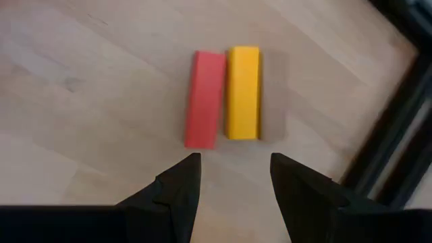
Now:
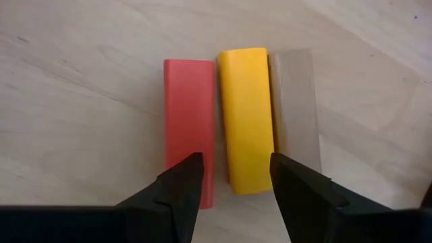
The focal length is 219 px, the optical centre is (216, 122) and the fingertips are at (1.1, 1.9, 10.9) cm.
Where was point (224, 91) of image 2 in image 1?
[230, 74]
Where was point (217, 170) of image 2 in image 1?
[218, 126]
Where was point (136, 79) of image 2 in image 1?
[170, 55]
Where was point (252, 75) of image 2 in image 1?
[248, 68]
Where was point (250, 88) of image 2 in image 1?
[246, 77]
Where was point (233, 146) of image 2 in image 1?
[232, 118]
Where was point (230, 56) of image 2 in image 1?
[236, 51]
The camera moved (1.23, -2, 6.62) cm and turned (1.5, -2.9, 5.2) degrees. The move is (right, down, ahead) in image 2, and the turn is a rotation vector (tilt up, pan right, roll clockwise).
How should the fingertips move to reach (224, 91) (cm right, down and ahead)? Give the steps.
Same point in image 1: (230, 74)
Lens distortion: small
Corrected for the turn = (230, 74) rotated by (-1.5, 2.9, -5.2) degrees = (237, 78)
Parallax in x = 237 - 224 = 13 px
Pixels from centre = 237 - 216 = 21 px
Depth = (focal length * move right - pixels from centre * move ahead) / parallax = (219 * 1.23 - 21 * 6.62) / 13 = (269.37 - 139.02) / 13 = 130.35 / 13 = 10.0 cm
Right of the camera = (x - centre x) * depth / focal length = (224 - 216) * 10.0 / 219 = 0.4 cm
Down from the camera = (y - centre y) * depth / focal length = (91 - 122) * 10.0 / 219 = -1.4 cm
From the fingertips = (right, down, depth) - fingertips = (0.4, -1.4, 10.0) - (1.1, 1.9, 10.9) = (-0.7, -3.3, -0.9) cm
Between the fingers? no
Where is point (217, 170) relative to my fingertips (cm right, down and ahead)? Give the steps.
Same point in image 1: (218, 126)
Lens distortion: small
Corrected for the turn = (218, 126) rotated by (-1.5, 2.9, -5.2) degrees = (230, 131)
Parallax in y = 131 - 170 = -39 px
Pixels from centre = 131 - 122 = 9 px
Depth = (focal length * move down - pixels from centre * move ahead) / parallax = (219 * (-2) - 9 * 6.62) / (-39) = (-438 - 59.58) / (-39) = -497.58 / (-39) = 12.8 cm
Right of the camera = (x - centre x) * depth / focal length = (217 - 216) * 12.8 / 219 = 0.1 cm
Down from the camera = (y - centre y) * depth / focal length = (170 - 122) * 12.8 / 219 = 2.8 cm
From the fingertips = (right, down, depth) - fingertips = (0.1, 2.8, 12.8) - (1.1, 1.9, 10.9) = (-1.0, 0.9, 1.9) cm
Between the fingers? maybe
